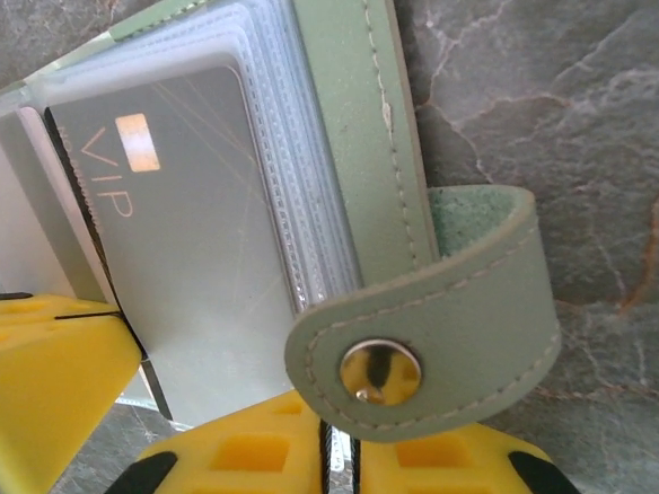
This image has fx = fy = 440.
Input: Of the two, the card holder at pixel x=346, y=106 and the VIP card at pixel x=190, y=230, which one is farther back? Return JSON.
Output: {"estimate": "VIP card"}
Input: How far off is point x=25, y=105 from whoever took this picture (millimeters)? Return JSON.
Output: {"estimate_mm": 109}
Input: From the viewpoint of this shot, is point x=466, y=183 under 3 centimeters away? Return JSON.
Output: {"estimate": false}
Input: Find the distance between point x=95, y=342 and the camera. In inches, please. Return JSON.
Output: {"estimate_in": 4}
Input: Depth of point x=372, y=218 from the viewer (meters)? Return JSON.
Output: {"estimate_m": 0.08}
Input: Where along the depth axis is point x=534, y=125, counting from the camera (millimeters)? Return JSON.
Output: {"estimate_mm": 62}
